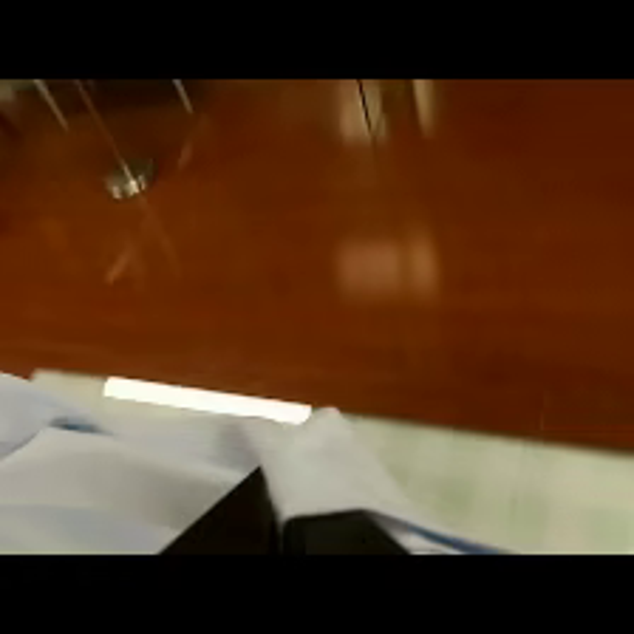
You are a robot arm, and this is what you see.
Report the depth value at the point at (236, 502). Roughly 16.1 centimetres
